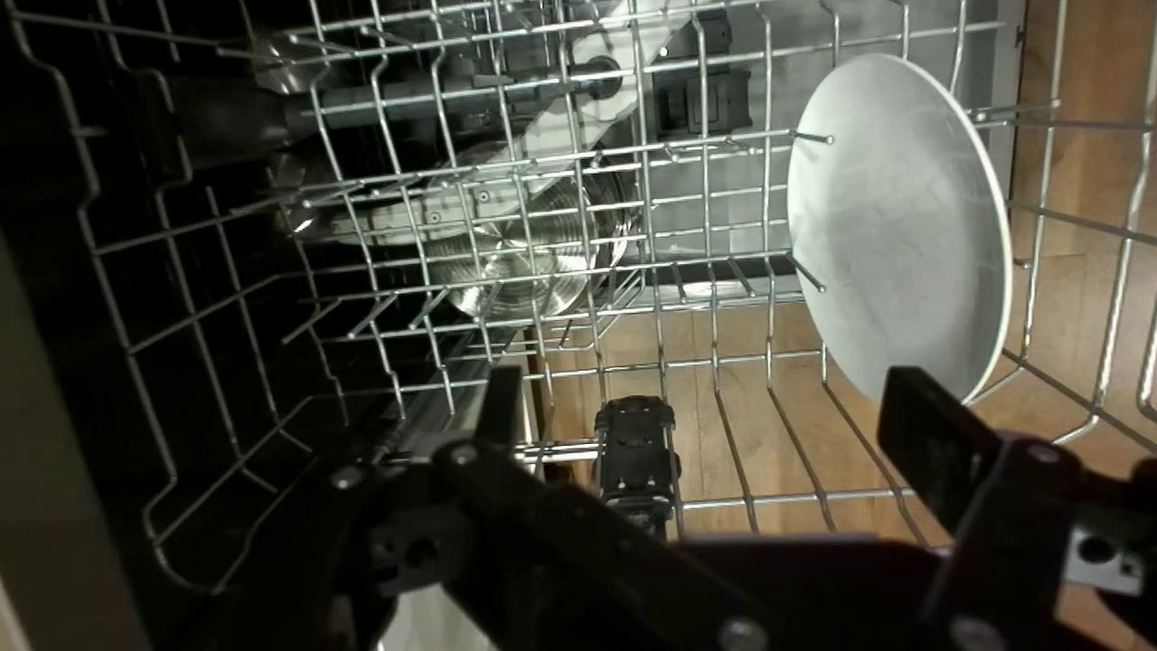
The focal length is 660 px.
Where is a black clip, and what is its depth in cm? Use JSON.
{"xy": [636, 448], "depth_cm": 45.0}
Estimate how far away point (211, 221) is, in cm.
43.4
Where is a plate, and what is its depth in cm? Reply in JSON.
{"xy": [896, 225], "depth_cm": 36.2}
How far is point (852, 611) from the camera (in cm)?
8.3
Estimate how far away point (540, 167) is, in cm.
48.8
